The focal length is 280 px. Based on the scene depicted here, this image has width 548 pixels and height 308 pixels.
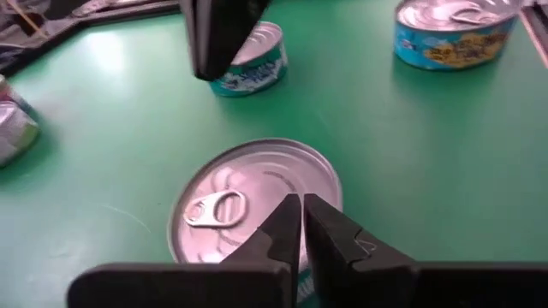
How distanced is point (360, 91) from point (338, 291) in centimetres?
18.6

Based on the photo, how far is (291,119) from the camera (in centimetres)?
21.8

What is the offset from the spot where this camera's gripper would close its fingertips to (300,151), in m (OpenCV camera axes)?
(0.002, -0.022, 0.035)

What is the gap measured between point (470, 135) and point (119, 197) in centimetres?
24.1

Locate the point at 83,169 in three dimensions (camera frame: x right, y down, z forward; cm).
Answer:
(-16.7, 1.1, 23.8)

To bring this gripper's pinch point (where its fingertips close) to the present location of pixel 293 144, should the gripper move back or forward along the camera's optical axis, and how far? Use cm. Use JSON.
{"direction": "forward", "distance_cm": 3.9}

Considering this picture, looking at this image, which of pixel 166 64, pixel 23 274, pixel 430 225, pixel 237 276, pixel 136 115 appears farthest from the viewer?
pixel 166 64

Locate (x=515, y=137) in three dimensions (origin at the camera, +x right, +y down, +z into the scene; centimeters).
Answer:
(13.9, -1.1, 16.0)

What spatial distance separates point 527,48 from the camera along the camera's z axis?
209mm

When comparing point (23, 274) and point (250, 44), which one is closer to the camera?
point (23, 274)

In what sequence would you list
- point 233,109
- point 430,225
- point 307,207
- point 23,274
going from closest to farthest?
1. point 307,207
2. point 430,225
3. point 23,274
4. point 233,109

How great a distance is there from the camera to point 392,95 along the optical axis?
0.687 feet

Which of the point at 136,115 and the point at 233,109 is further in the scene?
the point at 136,115

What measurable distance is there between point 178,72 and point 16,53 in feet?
1.286

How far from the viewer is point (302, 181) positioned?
0.134 meters

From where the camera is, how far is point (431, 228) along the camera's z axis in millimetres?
136

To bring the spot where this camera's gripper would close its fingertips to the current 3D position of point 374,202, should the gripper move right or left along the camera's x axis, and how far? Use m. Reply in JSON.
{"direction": "right", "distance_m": 0.044}

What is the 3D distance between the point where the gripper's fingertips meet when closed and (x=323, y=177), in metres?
0.026

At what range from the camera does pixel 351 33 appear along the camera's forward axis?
29.0cm

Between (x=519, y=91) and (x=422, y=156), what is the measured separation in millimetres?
86

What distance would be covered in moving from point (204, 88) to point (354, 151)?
0.175 meters

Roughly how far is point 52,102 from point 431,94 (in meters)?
0.431

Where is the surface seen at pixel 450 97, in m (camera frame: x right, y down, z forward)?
(0.123, -0.042, 0.194)

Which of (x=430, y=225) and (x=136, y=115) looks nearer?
(x=430, y=225)

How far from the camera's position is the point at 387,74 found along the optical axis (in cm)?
22.9

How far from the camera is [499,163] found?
15.1cm

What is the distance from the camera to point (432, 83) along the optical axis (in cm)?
20.8
